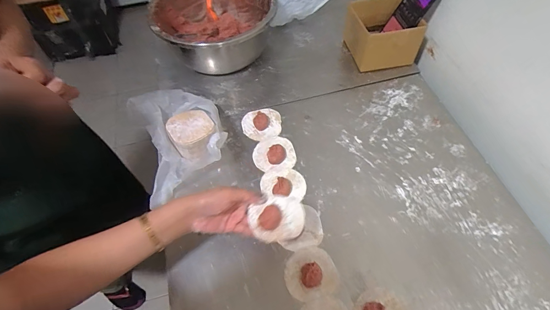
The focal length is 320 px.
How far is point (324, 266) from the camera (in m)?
0.488
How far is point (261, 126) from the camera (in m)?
0.665
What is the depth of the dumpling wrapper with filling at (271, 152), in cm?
63.0
